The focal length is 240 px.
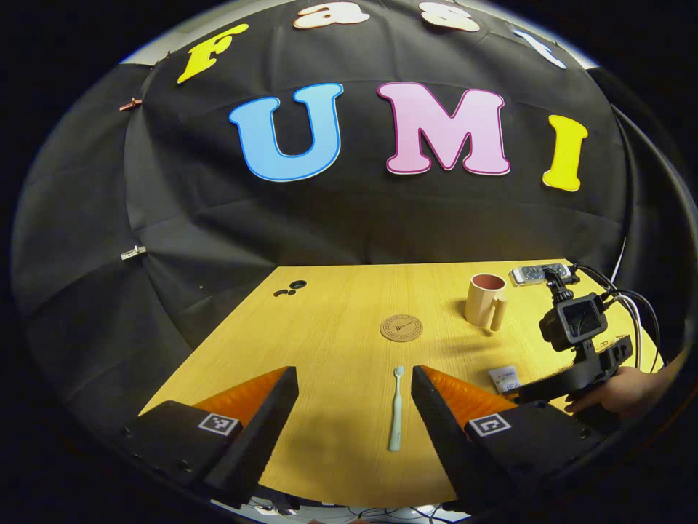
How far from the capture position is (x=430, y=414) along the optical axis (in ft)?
0.316

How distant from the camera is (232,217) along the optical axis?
679 mm

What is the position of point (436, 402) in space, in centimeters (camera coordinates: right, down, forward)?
(4.6, 8.4, 9.6)

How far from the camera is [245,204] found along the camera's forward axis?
0.664 m

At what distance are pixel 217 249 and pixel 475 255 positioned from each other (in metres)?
0.859

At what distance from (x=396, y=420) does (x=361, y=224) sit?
56.9cm

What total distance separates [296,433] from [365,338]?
250 millimetres

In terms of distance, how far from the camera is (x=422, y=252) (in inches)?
27.46

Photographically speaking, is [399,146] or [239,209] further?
[239,209]

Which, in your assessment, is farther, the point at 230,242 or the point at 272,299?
the point at 230,242

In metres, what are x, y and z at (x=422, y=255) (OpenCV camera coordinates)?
(0.231, -0.023, 0.703)

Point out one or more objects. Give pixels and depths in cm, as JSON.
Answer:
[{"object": "toothbrush", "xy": [397, 411], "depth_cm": 26.6}]

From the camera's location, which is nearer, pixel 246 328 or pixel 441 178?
pixel 246 328

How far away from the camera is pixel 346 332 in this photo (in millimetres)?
461

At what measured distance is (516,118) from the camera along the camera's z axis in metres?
0.404

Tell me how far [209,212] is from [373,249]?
56.2 centimetres

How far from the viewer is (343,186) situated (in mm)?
612

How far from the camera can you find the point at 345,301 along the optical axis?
0.579 m
